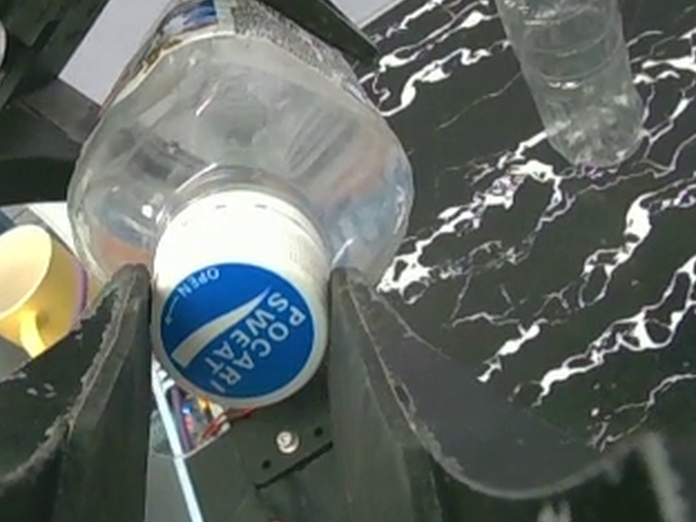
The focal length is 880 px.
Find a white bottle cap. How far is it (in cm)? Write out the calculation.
Position in the image: (242, 264)
Endpoints: (240, 190), (240, 407)
Apparent span = 407 − 190 = 217 px
Actual span ≈ 3.5 cm
Depth = focal length × actual span ÷ apparent span = 880 × 3.5 ÷ 217 = 14.2 cm
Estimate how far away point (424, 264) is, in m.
0.609
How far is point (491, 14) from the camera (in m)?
0.723
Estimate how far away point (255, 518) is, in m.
0.551
